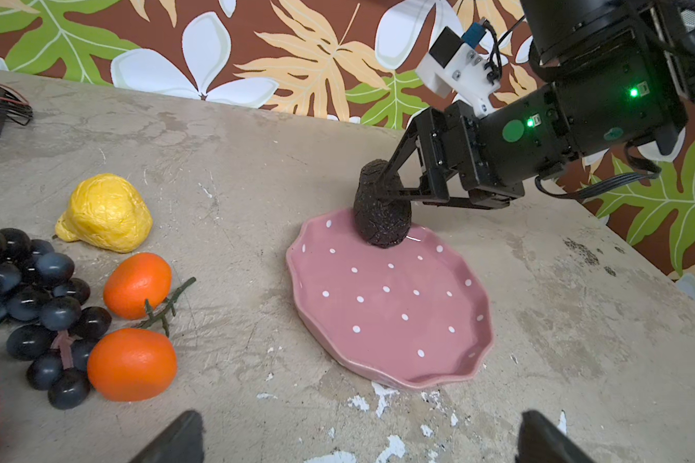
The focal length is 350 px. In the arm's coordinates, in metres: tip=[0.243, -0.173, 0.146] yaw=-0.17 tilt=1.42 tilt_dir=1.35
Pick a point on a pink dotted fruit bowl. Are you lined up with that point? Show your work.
Pink dotted fruit bowl: pixel (392, 308)
Going straight down, the gripper lands: below the picture
Gap right in the picture ≈ 0.071 m
Gap up in the picture ≈ 0.171 m
Picture right, in the arm's axes = (cos(yaw), sin(yaw)) = (cos(-0.17), sin(-0.17)) = (0.986, -0.169)
Picture up, in the arm's axes = (-sin(yaw), cos(yaw)) = (0.169, 0.986)
Move = gap right * picture right + gap up * picture up = 0.071 * (0.986, -0.169) + 0.171 * (0.169, 0.986) = (0.099, 0.157) m
New position = tip + move = (0.243, -0.173) + (0.099, 0.157) = (0.342, -0.016) m
Distance to move = sqrt(0.099^2 + 0.157^2) = 0.186 m
Lined up (within 0.02 m)? 0.186 >= 0.02, so no
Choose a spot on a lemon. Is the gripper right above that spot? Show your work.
Lemon: pixel (105, 217)
Going straight down, the gripper lands: below the picture
Gap right in the picture ≈ -0.158 m
Gap up in the picture ≈ 0.163 m
Picture right, in the arm's axes = (cos(yaw), sin(yaw)) = (cos(-0.17), sin(-0.17)) = (0.986, -0.169)
Picture up, in the arm's axes = (-sin(yaw), cos(yaw)) = (0.169, 0.986)
Move = gap right * picture right + gap up * picture up = -0.158 * (0.986, -0.169) + 0.163 * (0.169, 0.986) = (-0.128, 0.187) m
New position = tip + move = (0.243, -0.173) + (-0.128, 0.187) = (0.115, 0.014) m
Distance to move = sqrt((-0.128)^2 + 0.187^2) = 0.227 m
Lined up (within 0.02 m)? 0.227 >= 0.02, so no
